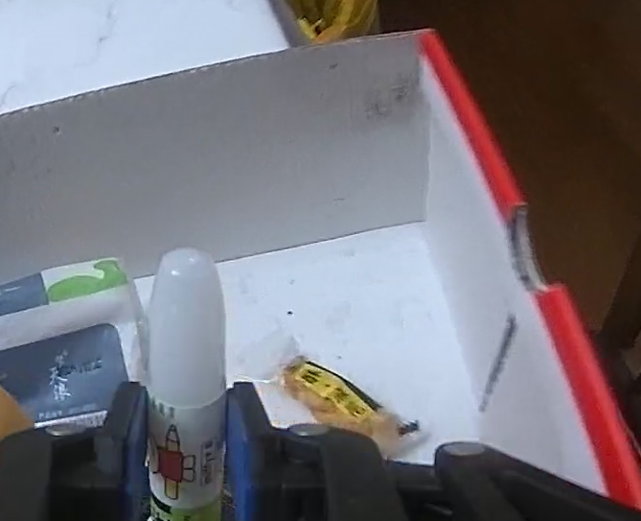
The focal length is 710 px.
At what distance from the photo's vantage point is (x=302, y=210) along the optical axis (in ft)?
1.00

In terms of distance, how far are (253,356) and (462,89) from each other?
0.14m

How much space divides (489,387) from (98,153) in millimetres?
169

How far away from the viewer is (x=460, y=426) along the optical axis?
269mm

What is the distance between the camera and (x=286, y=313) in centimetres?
30.4

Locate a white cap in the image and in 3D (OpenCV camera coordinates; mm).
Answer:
[188, 328], at (-23, 12, 125)

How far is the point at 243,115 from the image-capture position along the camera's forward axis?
261mm

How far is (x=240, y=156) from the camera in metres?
0.28

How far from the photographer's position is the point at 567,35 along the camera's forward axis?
1.59 metres

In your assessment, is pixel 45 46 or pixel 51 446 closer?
pixel 51 446

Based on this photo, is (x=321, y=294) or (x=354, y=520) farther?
(x=321, y=294)

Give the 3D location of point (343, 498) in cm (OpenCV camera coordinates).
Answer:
(0.3, 2.8, 8.2)

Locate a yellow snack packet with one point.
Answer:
[333,392]

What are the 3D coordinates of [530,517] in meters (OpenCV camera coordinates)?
(0.028, 0.032, 0.085)

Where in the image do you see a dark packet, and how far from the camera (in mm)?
(60,373), 253 mm

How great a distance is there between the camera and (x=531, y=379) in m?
0.20

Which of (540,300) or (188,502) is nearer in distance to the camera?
(188,502)

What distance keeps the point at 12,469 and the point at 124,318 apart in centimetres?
18.0

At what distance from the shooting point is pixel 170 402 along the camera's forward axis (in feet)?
0.41
